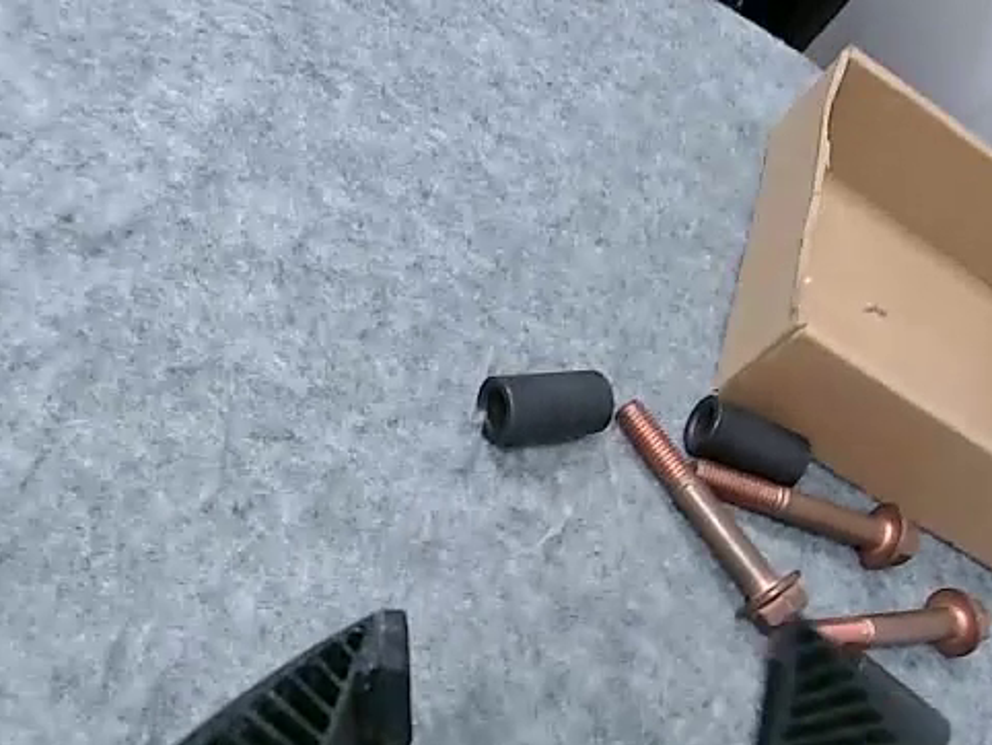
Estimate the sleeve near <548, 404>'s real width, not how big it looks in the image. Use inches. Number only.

0.8

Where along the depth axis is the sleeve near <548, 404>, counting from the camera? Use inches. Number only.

10.2

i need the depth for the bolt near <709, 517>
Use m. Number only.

0.266

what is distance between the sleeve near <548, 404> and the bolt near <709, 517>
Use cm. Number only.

5.6

